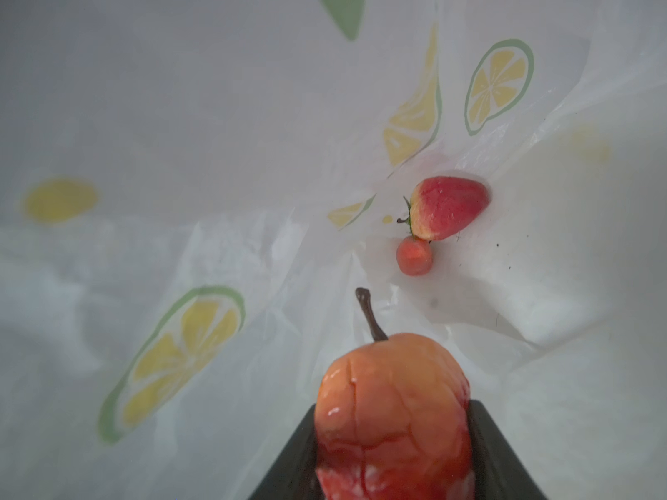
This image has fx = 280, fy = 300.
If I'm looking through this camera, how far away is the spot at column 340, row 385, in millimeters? 79 mm
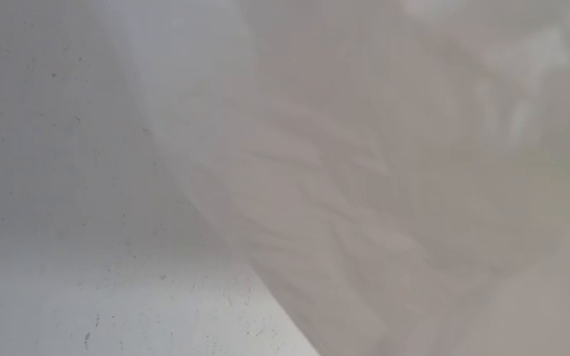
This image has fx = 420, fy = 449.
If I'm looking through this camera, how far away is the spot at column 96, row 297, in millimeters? 248 mm
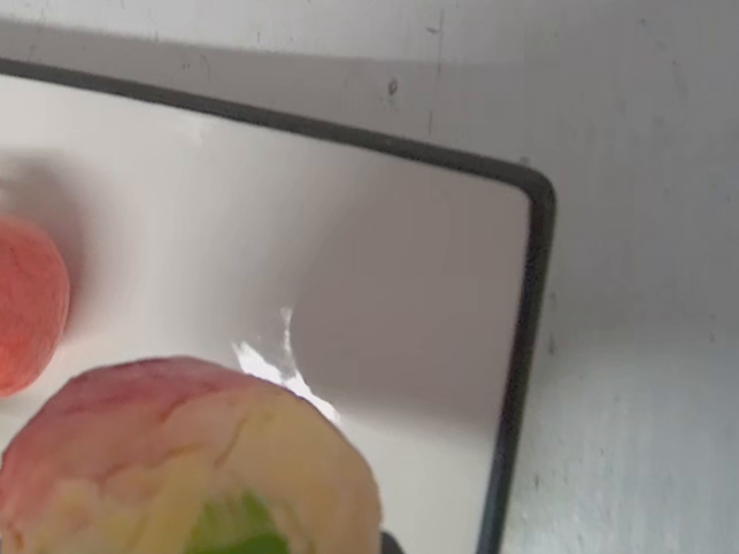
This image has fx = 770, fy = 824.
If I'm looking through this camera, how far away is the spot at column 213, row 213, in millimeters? 169 mm
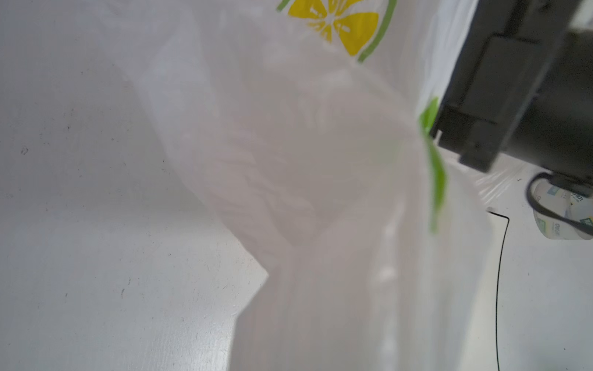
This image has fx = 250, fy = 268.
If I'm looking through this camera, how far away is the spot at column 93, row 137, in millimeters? 235 mm
